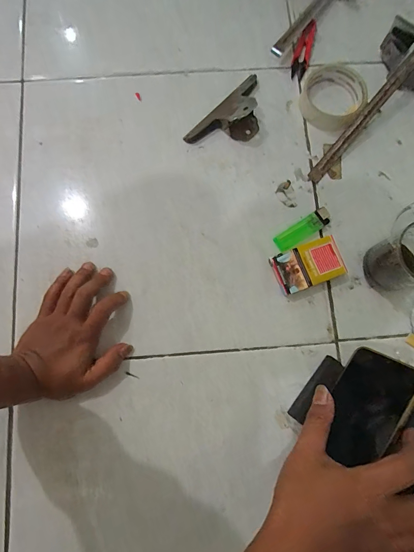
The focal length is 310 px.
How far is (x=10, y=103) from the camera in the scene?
0.434 metres

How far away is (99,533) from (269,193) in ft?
1.490

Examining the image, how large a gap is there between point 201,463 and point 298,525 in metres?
0.145

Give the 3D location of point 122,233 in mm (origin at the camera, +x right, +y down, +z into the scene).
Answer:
(-113, -57, 416)

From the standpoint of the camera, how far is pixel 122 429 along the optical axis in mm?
363

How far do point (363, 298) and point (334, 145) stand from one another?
209mm

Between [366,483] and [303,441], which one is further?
[303,441]

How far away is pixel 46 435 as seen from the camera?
1.181 feet

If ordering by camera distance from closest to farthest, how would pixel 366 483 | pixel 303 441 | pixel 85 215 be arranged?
pixel 366 483, pixel 303 441, pixel 85 215

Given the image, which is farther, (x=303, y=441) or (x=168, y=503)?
(x=168, y=503)

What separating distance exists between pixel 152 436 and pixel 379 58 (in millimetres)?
610

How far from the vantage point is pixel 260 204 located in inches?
16.39

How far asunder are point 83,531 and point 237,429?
0.204 meters

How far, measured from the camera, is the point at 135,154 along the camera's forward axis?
0.434 meters

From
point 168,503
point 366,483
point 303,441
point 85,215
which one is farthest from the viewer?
point 85,215

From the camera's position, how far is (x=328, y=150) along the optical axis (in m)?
0.428

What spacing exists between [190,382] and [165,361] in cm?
4.0

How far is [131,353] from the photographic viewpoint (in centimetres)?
38.2

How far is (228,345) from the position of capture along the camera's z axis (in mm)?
388

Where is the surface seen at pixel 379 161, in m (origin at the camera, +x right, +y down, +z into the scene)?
(0.233, -0.154, 0.420)

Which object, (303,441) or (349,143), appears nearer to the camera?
(303,441)

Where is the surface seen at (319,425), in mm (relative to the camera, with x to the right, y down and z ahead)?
(102, 136, 284)

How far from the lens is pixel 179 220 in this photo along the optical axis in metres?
0.415
